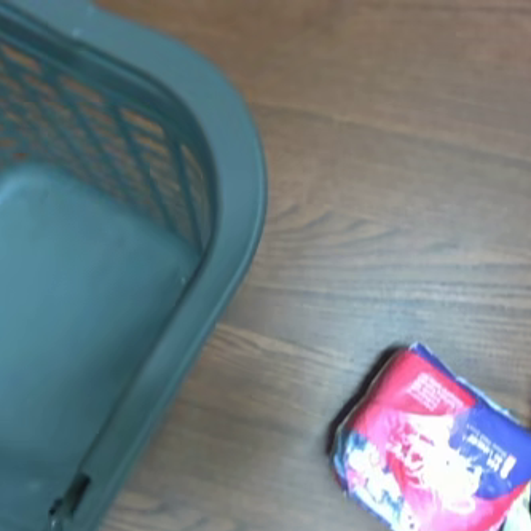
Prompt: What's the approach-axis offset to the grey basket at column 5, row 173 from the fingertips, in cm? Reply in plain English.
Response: Moving straight along its axis, the tool tip reaches the level of the grey basket after 38.2 centimeters.

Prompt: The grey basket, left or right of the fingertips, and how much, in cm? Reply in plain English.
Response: The horizontal offset in the image from the tool tip to the grey basket is 21.9 centimeters to the left.

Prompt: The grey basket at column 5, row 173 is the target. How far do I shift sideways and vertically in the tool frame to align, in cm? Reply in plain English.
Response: The sideways and vertical offset from the gripper's axis to the grey basket at column 5, row 173 is 21.9 centimeters to the left and 3.7 centimeters down.

